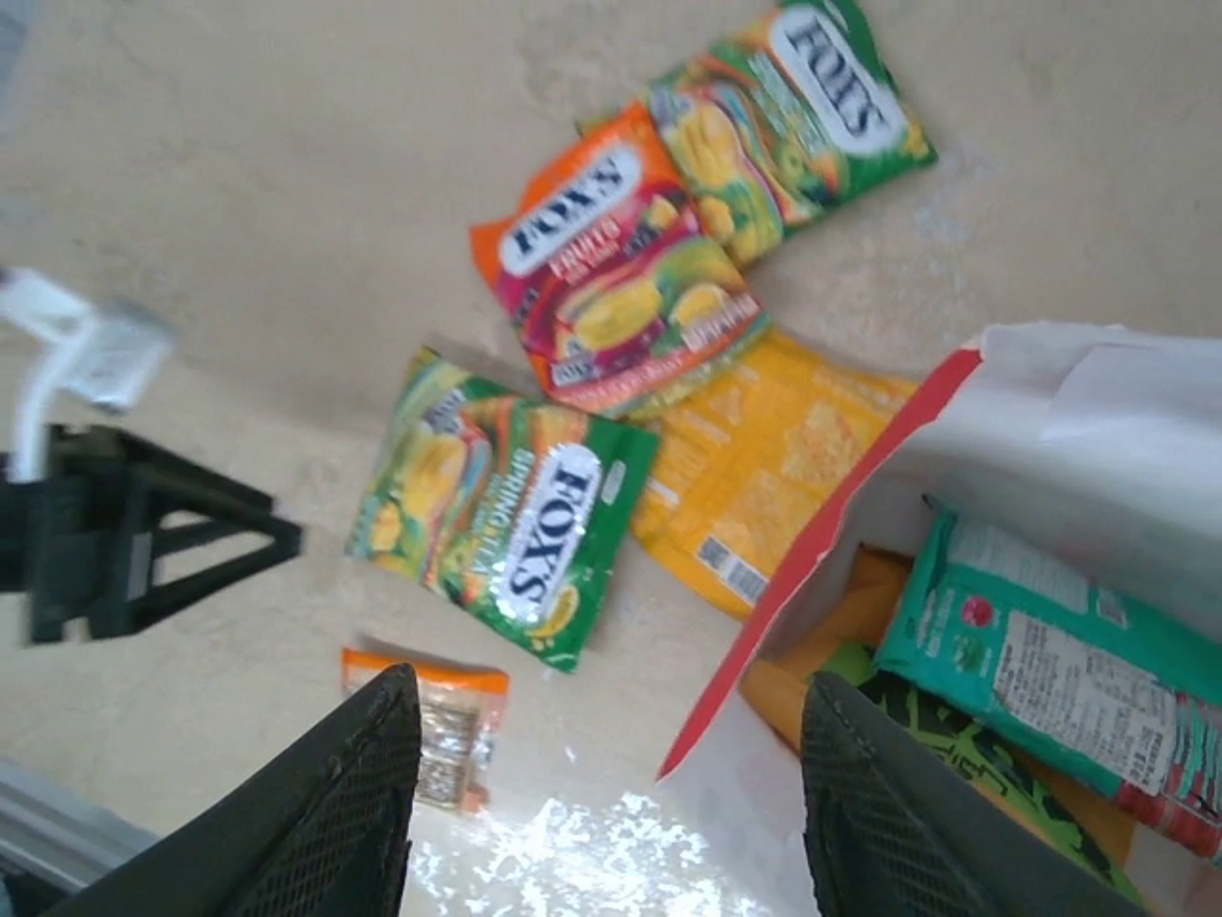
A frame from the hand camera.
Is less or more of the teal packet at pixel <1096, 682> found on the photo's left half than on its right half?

Less.

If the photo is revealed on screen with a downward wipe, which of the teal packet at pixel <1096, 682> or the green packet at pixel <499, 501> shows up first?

The green packet.

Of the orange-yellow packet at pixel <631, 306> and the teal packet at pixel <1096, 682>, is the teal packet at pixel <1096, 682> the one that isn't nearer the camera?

No.

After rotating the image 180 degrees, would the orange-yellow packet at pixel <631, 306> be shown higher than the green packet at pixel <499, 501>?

No.

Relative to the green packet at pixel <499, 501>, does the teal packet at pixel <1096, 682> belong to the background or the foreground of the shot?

The foreground.

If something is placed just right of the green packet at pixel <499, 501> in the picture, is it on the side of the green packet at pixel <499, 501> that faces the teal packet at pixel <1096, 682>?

Yes.

